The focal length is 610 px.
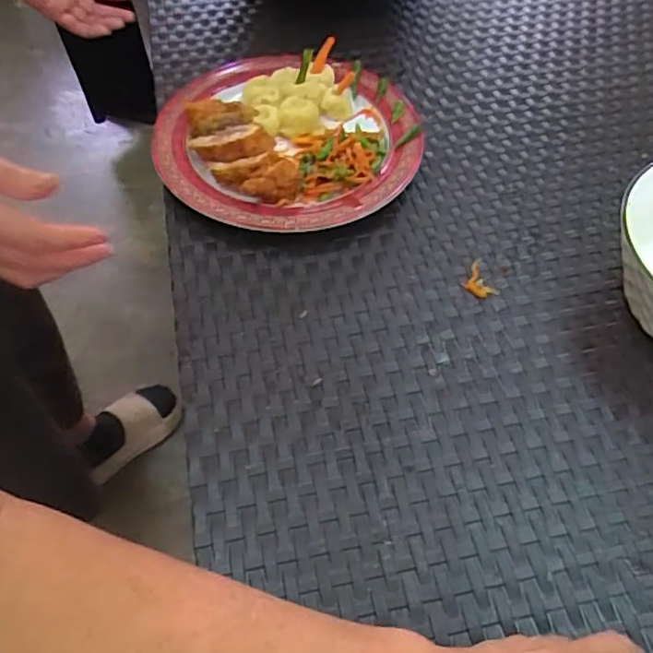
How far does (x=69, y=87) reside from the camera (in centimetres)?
169.4

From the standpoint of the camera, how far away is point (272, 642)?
0.24 metres

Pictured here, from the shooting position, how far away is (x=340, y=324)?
1.572 ft

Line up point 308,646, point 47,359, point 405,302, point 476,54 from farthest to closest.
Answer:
point 47,359
point 405,302
point 476,54
point 308,646

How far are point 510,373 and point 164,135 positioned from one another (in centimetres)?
37.0

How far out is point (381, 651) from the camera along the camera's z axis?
0.24 m

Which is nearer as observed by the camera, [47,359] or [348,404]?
[348,404]

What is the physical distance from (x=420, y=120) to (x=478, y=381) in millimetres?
288

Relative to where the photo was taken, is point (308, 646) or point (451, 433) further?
point (451, 433)

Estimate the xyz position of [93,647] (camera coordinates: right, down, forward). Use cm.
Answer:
(-9.0, 12.4, 23.6)

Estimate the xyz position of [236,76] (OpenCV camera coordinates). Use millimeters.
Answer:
(-94, -262, 639)

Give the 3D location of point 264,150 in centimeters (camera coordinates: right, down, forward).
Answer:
(-5.5, -15.4, 53.6)

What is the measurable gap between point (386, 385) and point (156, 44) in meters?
0.48

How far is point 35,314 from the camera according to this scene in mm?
800

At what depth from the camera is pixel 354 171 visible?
1.787 feet

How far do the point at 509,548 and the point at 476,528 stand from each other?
0.02 meters

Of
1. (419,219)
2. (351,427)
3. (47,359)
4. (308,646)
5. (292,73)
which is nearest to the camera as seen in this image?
(308,646)

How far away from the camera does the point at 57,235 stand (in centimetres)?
36.3

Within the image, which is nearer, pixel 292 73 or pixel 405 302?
pixel 405 302

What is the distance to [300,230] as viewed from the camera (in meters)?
0.51

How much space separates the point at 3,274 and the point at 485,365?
0.34 m

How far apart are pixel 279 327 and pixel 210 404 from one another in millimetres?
80

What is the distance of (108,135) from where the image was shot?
1.67m
